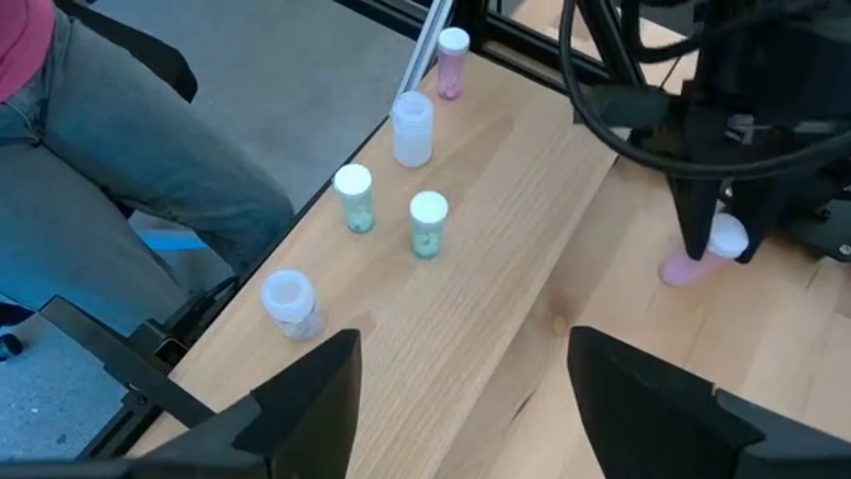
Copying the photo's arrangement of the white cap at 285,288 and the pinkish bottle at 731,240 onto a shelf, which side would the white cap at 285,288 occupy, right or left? Left.
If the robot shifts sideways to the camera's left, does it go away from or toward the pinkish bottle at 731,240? Away from.
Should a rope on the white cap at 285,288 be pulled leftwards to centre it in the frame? No.
